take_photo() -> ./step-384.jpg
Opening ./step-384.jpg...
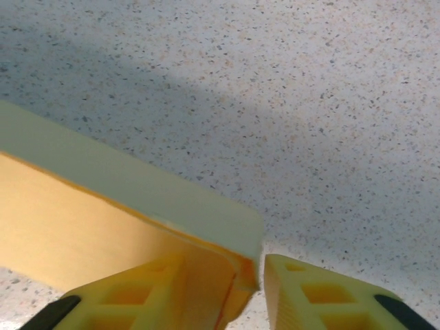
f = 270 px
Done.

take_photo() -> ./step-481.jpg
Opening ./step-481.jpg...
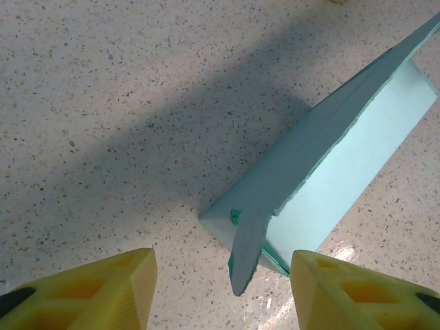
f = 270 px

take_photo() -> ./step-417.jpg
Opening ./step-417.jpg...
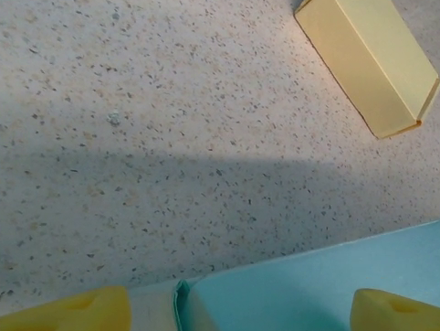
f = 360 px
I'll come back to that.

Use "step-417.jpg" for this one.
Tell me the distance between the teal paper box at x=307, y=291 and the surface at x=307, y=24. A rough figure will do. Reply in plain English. It's about 28cm.
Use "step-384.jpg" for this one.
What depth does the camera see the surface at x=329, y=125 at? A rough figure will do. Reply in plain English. It's 23cm away.
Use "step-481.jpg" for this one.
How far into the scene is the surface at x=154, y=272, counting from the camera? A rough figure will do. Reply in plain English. About 9cm.
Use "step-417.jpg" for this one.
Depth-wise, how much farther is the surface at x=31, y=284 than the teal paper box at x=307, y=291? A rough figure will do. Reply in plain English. 5cm farther.
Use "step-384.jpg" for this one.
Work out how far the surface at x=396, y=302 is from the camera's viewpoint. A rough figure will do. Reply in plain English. Around 6cm.
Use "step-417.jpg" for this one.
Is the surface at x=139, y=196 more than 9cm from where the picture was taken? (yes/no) Yes
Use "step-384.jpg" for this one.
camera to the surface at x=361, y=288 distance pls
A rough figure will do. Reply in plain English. It's about 7cm away.
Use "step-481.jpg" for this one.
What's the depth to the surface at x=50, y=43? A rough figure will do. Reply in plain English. Estimated at 23cm.
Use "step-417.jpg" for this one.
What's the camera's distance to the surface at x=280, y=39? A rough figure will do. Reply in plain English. I'd say 31cm.
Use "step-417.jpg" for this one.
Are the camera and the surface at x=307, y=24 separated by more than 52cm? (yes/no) No
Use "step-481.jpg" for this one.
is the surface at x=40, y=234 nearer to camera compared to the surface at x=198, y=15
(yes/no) Yes
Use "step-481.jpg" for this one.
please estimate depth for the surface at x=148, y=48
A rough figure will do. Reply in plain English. I'd say 25cm.
